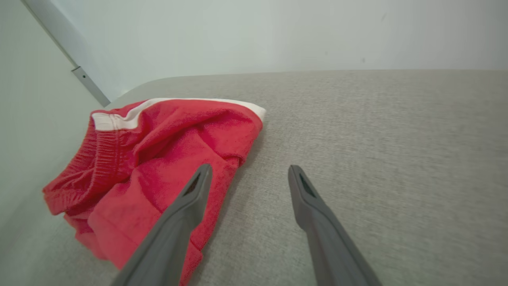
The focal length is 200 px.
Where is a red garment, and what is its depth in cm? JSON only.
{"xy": [152, 139], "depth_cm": 15.6}
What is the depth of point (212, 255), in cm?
12.7
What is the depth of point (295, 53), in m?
0.537
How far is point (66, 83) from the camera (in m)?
0.817
